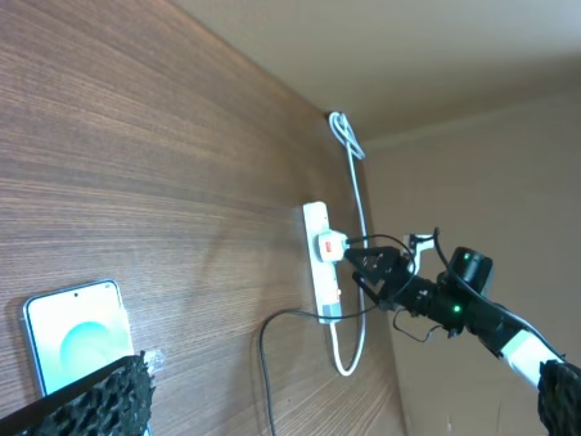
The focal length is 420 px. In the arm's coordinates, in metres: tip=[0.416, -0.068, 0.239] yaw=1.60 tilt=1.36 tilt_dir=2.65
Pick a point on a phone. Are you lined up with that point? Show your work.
Phone: at (76, 320)
Where the gripper would land if it went straight down: left of the image
Error right in the image ≈ 0.091 m
Error up in the image ≈ 0.079 m
Image right, in the arm's axes = (cos(yaw), sin(yaw)) = (cos(1.60), sin(1.60)) = (-0.029, 1.000)
Image up, in the arm's axes = (-sin(yaw), cos(yaw)) = (-1.000, -0.029)
Move = error right * image right + error up * image up = 0.091 * (-0.029, 1.000) + 0.079 * (-1.000, -0.029) = (-0.082, 0.089) m
New position = tip + move = (0.416, -0.068) + (-0.082, 0.089) = (0.334, 0.021) m
Length of the move = sqrt((-0.082)^2 + 0.089^2) = 0.121 m
Lined up (within 0.02 m)? 0.121 >= 0.02, so no
